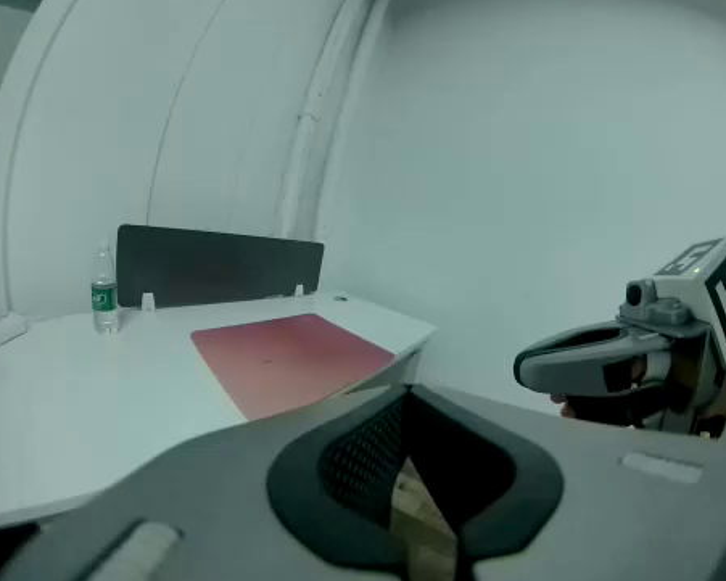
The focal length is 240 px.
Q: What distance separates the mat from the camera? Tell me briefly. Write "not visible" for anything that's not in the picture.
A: Estimated at 61.4 centimetres.
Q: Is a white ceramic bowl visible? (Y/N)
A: N.
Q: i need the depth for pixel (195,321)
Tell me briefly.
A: Close to 67.7 centimetres.
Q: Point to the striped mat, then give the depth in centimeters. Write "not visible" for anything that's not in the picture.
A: not visible
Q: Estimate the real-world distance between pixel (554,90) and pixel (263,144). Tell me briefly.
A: That's roughly 126.7 centimetres.
